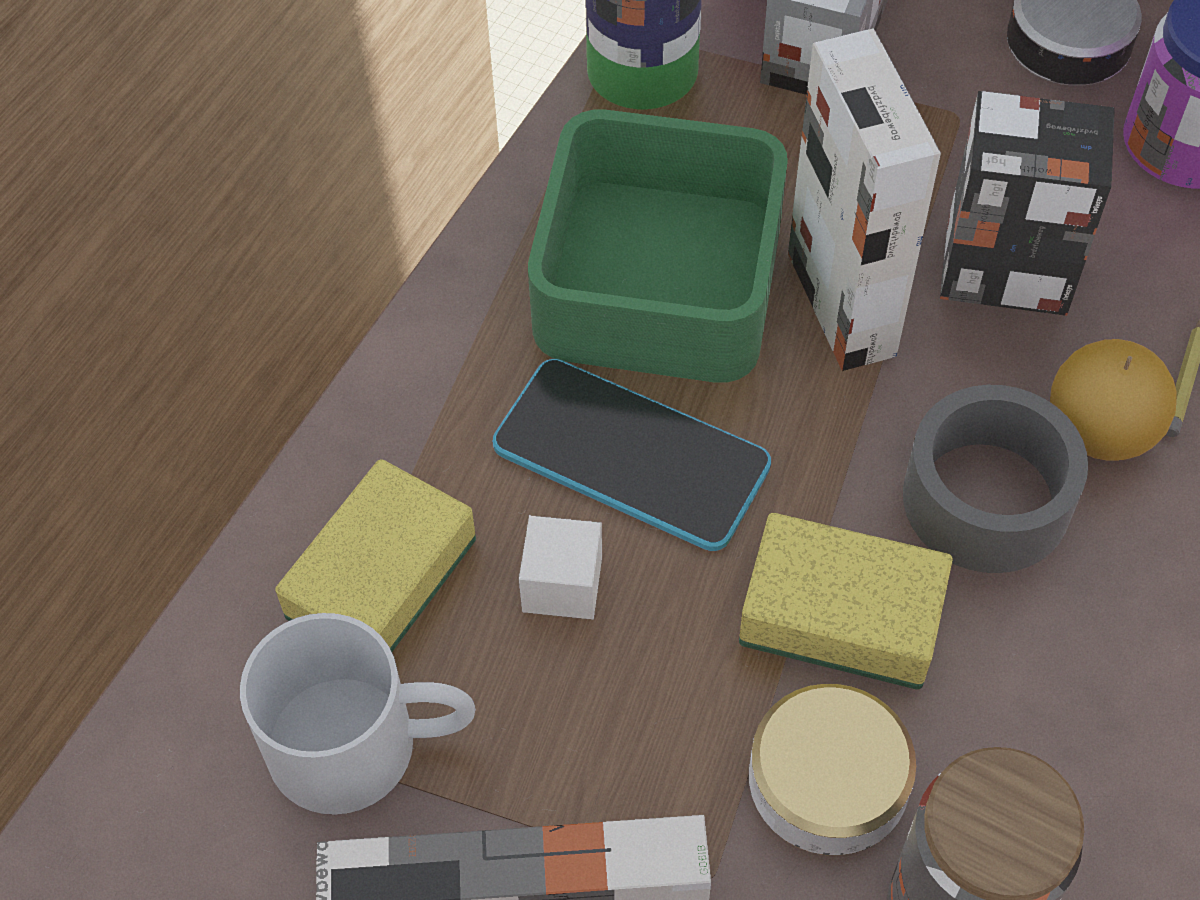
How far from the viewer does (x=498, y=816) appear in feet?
3.171

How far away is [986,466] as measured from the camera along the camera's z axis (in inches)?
42.41

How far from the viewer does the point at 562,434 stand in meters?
1.081

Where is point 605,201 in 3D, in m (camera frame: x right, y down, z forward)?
(0.004, -0.161, 1.181)

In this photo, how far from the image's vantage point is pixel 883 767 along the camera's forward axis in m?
0.939

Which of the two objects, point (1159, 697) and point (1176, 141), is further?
point (1176, 141)

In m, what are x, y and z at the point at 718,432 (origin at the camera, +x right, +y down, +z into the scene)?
(0.070, -0.010, 1.080)

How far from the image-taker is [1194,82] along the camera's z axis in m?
1.112

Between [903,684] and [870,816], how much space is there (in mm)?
97

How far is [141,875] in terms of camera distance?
3.124 ft

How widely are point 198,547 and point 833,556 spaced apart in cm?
92.9

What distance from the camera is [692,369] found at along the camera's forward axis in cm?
110.2

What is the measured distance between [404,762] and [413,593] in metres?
0.093

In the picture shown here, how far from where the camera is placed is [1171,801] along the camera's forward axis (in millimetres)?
966

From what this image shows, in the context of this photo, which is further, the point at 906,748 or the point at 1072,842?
the point at 906,748

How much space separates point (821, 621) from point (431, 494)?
0.752 feet

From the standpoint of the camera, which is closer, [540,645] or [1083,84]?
[540,645]
